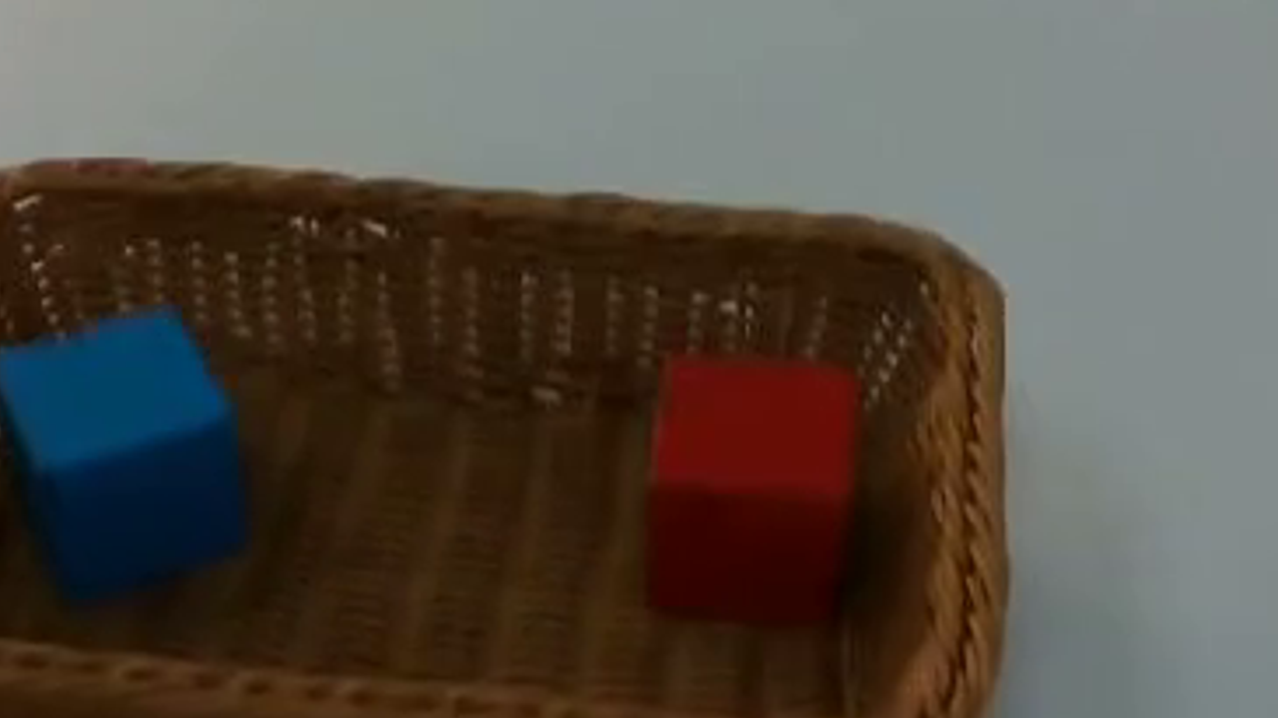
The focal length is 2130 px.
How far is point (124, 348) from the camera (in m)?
0.555
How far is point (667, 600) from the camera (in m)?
0.553
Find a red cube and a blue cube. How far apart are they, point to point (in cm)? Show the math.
Red cube: pixel (754, 439), depth ≈ 53.0 cm
Blue cube: pixel (117, 415), depth ≈ 53.6 cm
Gap in the image plane ≈ 16.0 cm
Depth gap = 53.6 - 53.0 = 0.6 cm
Straight-line distance = √(gap in the image plane² + depth gap²) = √(16.0² + 0.6²) = 16.0 cm
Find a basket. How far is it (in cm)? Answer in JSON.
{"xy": [428, 635], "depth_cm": 55.3}
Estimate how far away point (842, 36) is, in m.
0.784
